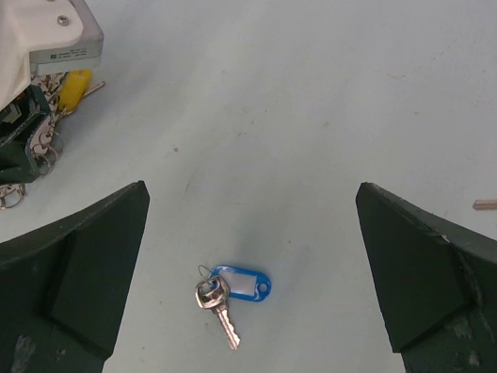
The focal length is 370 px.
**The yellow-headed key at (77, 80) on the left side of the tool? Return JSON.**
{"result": true}

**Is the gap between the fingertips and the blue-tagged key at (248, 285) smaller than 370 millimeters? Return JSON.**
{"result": true}

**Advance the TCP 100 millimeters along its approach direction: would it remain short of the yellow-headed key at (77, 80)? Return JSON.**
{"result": true}

